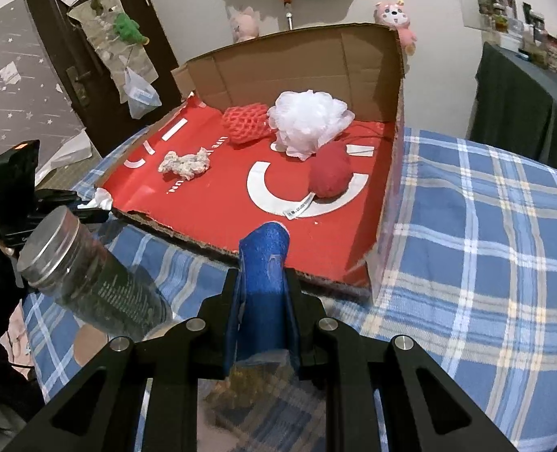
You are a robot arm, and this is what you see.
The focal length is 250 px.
What is the distance between the camera and pixel (169, 113)?
=> Depth: 365 millimetres.
Where along the depth axis is pixel (161, 86), counting from the camera?
=> Pixel (161, 86) sits about 1350 millimetres away.
Need depth of pixel (218, 87) from the camera.
=> Somewhere near 376 millimetres.
What is the distance between the camera and pixel (100, 283)?
=> 126 millimetres.
Distance of pixel (112, 193) relative to pixel (371, 189)?
=> The distance is about 337 millimetres.
